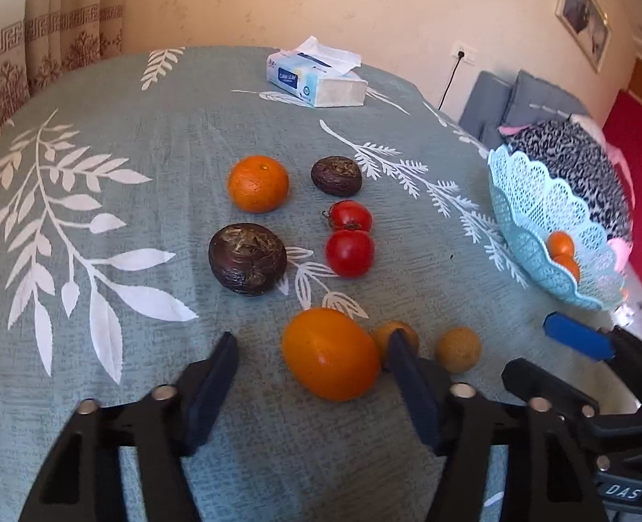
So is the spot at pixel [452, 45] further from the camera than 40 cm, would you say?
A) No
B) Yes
B) Yes
